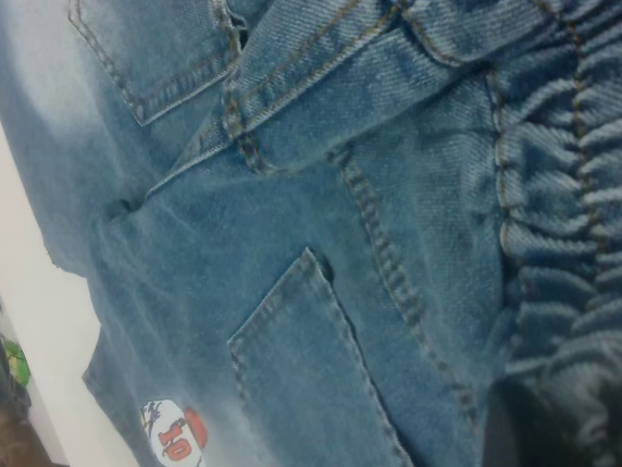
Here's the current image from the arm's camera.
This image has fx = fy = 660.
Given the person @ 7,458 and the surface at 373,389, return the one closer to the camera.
The surface at 373,389, by the look of it.
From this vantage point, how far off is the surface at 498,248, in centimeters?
It's roughly 17.4cm from the lens.
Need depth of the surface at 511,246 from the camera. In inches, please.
6.6in, roughly.
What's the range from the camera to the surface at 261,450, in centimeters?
Approximately 32.7cm.
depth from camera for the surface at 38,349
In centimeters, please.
Depth: 80.0cm.
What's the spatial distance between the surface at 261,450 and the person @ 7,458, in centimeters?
About 191.5cm.
